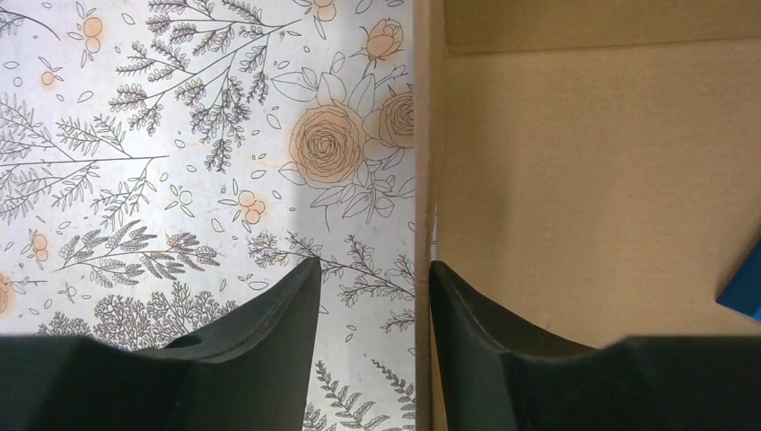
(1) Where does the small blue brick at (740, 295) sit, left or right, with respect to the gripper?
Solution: right
